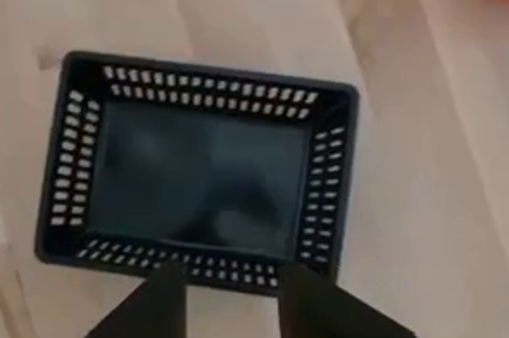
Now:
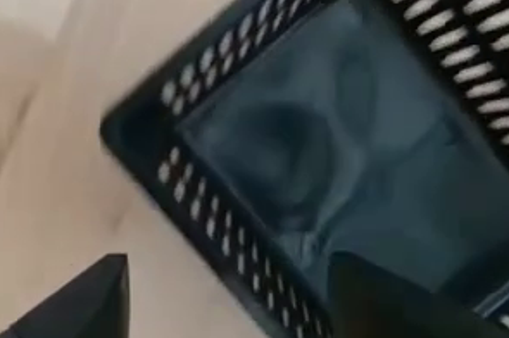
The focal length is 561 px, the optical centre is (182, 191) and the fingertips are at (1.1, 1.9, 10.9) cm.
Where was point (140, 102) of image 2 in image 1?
[46, 231]
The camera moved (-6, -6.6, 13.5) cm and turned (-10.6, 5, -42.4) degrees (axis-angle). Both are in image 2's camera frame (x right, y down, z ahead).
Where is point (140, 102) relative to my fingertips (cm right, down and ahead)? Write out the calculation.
Same point in image 1: (46, 231)
Lens distortion: small
Without the rotation = (46, 231) rotated by (10.6, -5, 42.4) degrees = (41, 11)
Shift in x = 41 - 140 = -99 px
Pixels from centre = 41 - 182 = -141 px
Depth = (focal length * move right - pixels from centre * move ahead) / shift = (561 * (-6) - (-141) * 13.5) / (-99) = (-3366 - (-1903.5)) / (-99) = -1462.5 / (-99) = 14.8 cm
Right of the camera = (x - centre x) * depth / focal length = (140 - 182) * 14.8 / 561 = -1.1 cm
Down from the camera = (y - centre y) * depth / focal length = (102 - 191) * 14.8 / 561 = -2.3 cm
Offset = (right, down, depth) - fingertips = (-1.1, -2.3, 14.8) - (1.1, 1.9, 10.9) = (-2.2, -4.2, 3.9) cm
Would the fingertips close on that exact spot? no
